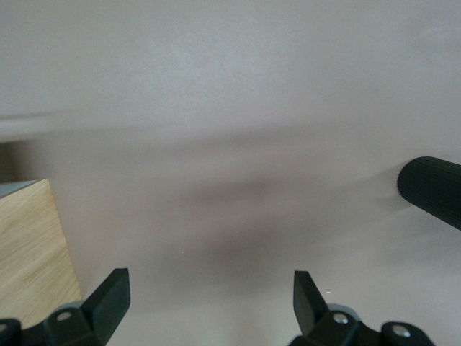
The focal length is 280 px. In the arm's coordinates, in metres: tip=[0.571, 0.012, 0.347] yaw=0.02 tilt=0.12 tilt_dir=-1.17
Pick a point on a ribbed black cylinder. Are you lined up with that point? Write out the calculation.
Ribbed black cylinder: at (432, 189)
Going straight down, the gripper lands at: (215, 162)
Offset right in the picture ≈ 0.354 m
Offset up in the picture ≈ -0.037 m
Picture right, in the arm's axes = (cos(yaw), sin(yaw)) = (cos(0.02), sin(0.02)) = (1.000, 0.020)
Picture up, in the arm's axes = (-sin(yaw), cos(yaw)) = (-0.020, 1.000)
Move = offset right * picture right + offset up * picture up = 0.354 * (1.000, 0.020) + (-0.037) * (-0.020, 1.000) = (0.355, -0.030) m
Goal = tip + move = (0.571, 0.012) + (0.355, -0.030) = (0.926, -0.018) m
Distance to move = sqrt(0.355^2 + (-0.030)^2) = 0.356 m
Lined up (within 0.02 m)? 0.356 >= 0.02, so no
